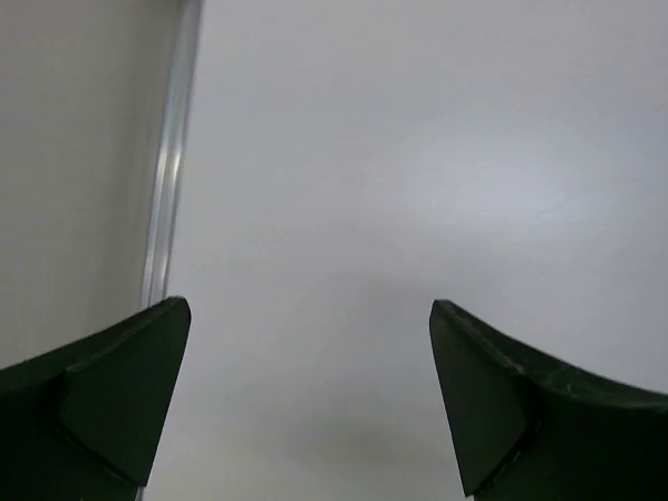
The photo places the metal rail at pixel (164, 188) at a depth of 0.470 m.
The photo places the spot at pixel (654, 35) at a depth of 0.351 m.
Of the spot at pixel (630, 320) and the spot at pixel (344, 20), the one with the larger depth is the spot at pixel (344, 20).
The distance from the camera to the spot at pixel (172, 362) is 0.133 m.
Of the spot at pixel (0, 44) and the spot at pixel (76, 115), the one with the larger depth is the spot at pixel (76, 115).
